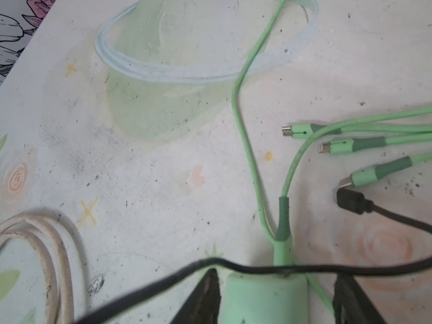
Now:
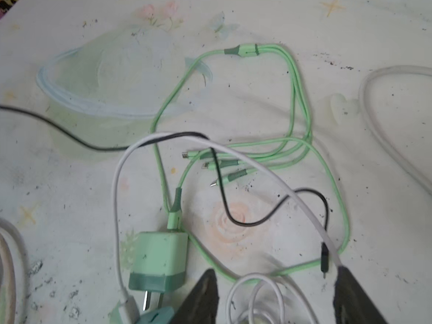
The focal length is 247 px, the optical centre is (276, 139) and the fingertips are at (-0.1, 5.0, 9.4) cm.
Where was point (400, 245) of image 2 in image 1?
out of view
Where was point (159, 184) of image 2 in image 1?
[249, 178]
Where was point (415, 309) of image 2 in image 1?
out of view
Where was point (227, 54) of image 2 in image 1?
out of view
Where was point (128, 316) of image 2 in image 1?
out of view
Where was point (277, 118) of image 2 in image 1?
out of view
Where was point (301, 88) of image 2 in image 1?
out of view
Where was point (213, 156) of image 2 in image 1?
[337, 132]
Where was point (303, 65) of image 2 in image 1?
out of view
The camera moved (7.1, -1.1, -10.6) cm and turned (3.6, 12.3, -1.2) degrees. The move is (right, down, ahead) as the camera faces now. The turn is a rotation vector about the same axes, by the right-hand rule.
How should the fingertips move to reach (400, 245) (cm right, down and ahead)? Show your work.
Match in image 1: out of view, so can't triangulate
Depth by eye ~ 21.2 cm
Right of the camera ~ 10.7 cm
Down from the camera ~ 8.5 cm
From the fingertips = (right, down, depth) - fingertips = (10.7, 8.5, 21.2) - (-0.1, 5.0, 9.4) = (10.8, 3.5, 11.8) cm
Is that point where the fingertips would close? no
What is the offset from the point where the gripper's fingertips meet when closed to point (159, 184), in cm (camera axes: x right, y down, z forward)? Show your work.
Match in image 1: (249, 178)
Lens distortion: small
Corrected for the turn = (249, 178) rotated by (-3.6, -12.3, 1.2) degrees = (191, 195)
Disparity in x = 191 - 159 = 32 px
Pixels from centre = 191 - 276 = -85 px
Depth = (focal length * move right - pixels from centre * move ahead) / disparity = (247 * 7.1 - (-85) * (-10.6)) / 32 = (1753.7 - 901) / 32 = 852.7 / 32 = 26.6 cm
Right of the camera ~ -12.5 cm
Down from the camera ~ 4.4 cm
From the fingertips = (right, down, depth) - fingertips = (-12.5, 4.4, 26.6) - (-0.1, 5.0, 9.4) = (-12.4, -0.6, 17.2) cm
Is that point where the fingertips would close? no
